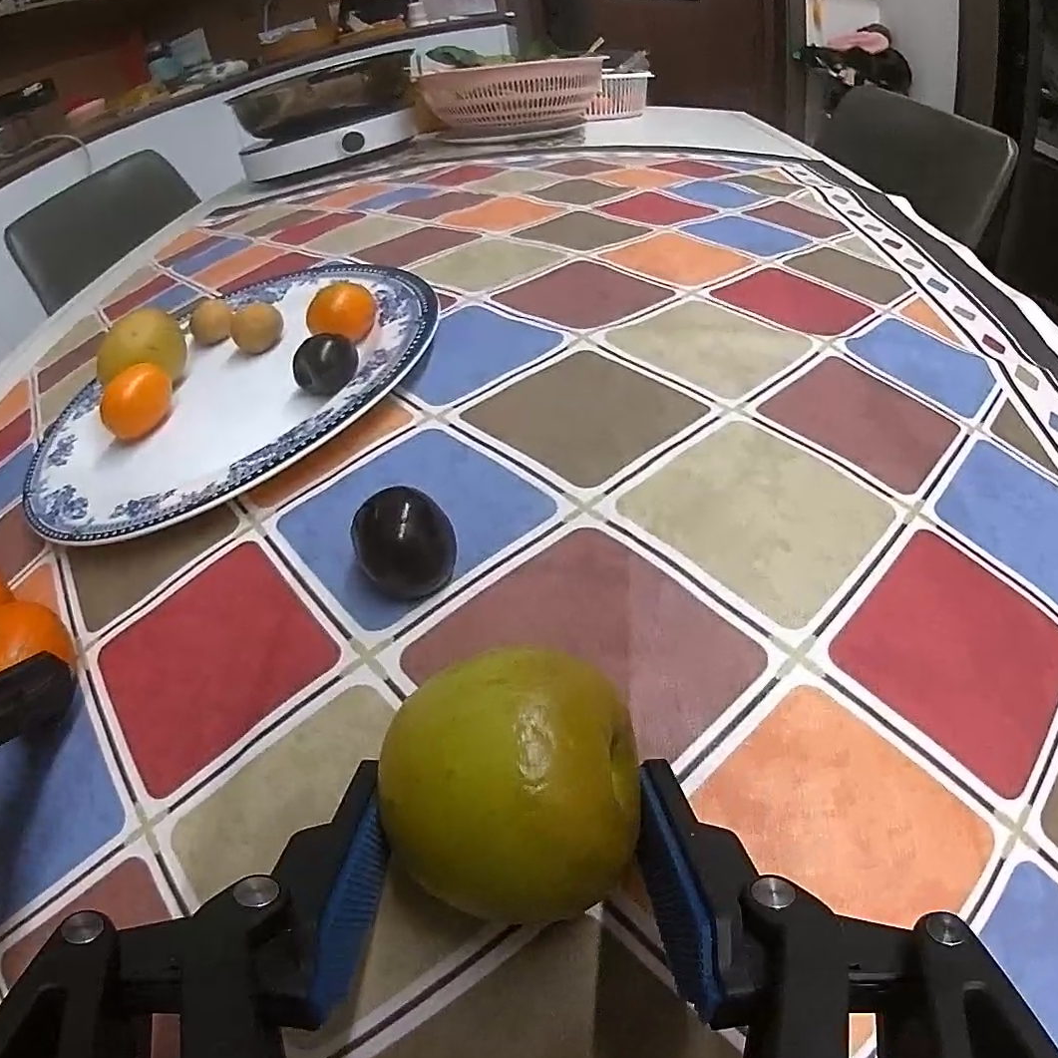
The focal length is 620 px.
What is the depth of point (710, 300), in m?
0.259
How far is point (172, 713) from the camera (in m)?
0.152
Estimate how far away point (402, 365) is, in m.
0.215
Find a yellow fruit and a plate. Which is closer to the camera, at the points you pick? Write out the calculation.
Yellow fruit: at (506, 776), depth ≈ 8.7 cm
Plate: at (240, 420), depth ≈ 23.3 cm
Comparison: 8.7 < 23.3
Closer to the camera: yellow fruit
